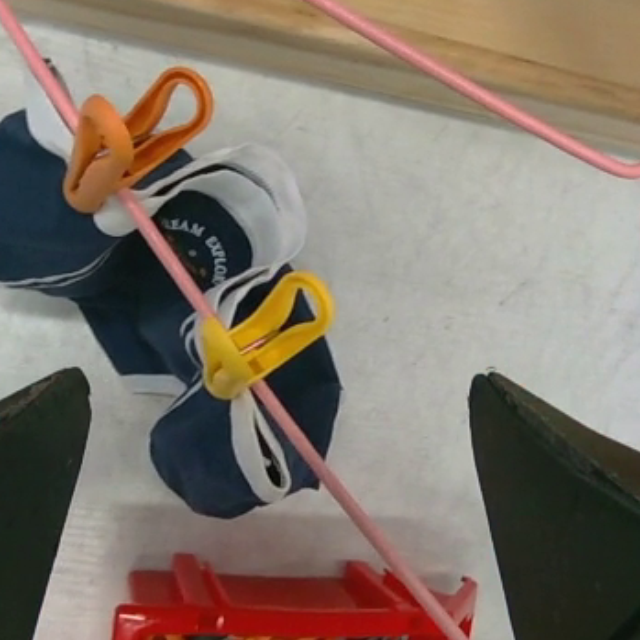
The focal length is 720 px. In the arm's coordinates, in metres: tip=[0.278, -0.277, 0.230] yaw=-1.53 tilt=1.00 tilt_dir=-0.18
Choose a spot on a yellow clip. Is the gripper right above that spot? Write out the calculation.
Yellow clip: pixel (246, 351)
Going straight down, the gripper lands at: (242, 381)
Error right in the picture ≈ 0.001 m
Error up in the picture ≈ 0.008 m
Picture right, in the arm's axes = (cos(yaw), sin(yaw)) = (cos(-1.53), sin(-1.53)) = (0.041, -0.999)
Picture up, in the arm's axes = (-sin(yaw), cos(yaw)) = (0.999, 0.041)
Move = error right · picture right + error up · picture up = 0.001 · (0.041, -0.999) + 0.008 · (0.999, 0.041) = (0.008, -0.001) m
Target = tip + move = (0.278, -0.277) + (0.008, -0.001) = (0.286, -0.278) m
Distance to move = √(0.008² + (-0.001)²) = 0.008 m
Lined up (within 0.02 m)? 0.008 < 0.02, so yes
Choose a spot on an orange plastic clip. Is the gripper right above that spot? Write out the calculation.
Orange plastic clip: pixel (120, 149)
Going straight down, the gripper lands at: (242, 381)
Error right in the picture ≈ -0.033 m
Error up in the picture ≈ 0.053 m
Picture right, in the arm's axes = (cos(yaw), sin(yaw)) = (cos(-1.53), sin(-1.53)) = (0.041, -0.999)
Picture up, in the arm's axes = (-sin(yaw), cos(yaw)) = (0.999, 0.041)
Move = error right · picture right + error up · picture up = -0.033 · (0.041, -0.999) + 0.053 · (0.999, 0.041) = (0.052, 0.035) m
Target = tip + move = (0.278, -0.277) + (0.052, 0.035) = (0.330, -0.242) m
Distance to move = √(0.052² + 0.035²) = 0.063 m
Lined up (within 0.02 m)? 0.063 ≥ 0.02, so no
